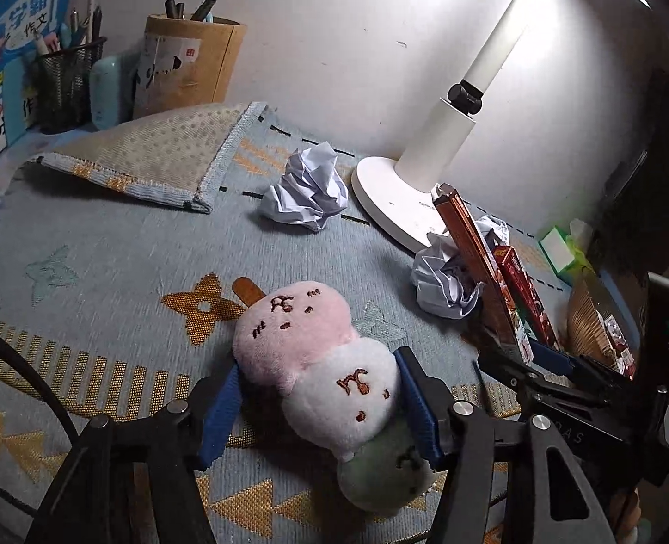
Question: I'd like the distance from the camera to the spot at pixel x=306, y=123. (Unit: cm)
Answer: The camera sees the spot at pixel x=306, y=123 at a depth of 30.1 cm.

Question: How far from the spot at pixel x=288, y=56 is the spot at pixel x=306, y=123? (Unit: cm)
Answer: The vector from the spot at pixel x=306, y=123 to the spot at pixel x=288, y=56 has a length of 8.6 cm.

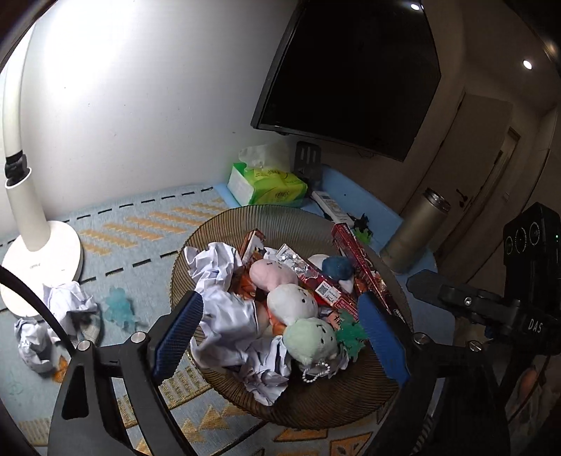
Question: I'd like the distance from the camera to the spot at pixel x=360, y=228. (Unit: cm)
Answer: The camera sees the spot at pixel x=360, y=228 at a depth of 47.1 cm.

Question: How far from the spot at pixel x=425, y=156 is the spot at pixel x=325, y=185? (Unit: cm)
Answer: The vector from the spot at pixel x=325, y=185 to the spot at pixel x=425, y=156 has a length of 182.0 cm.

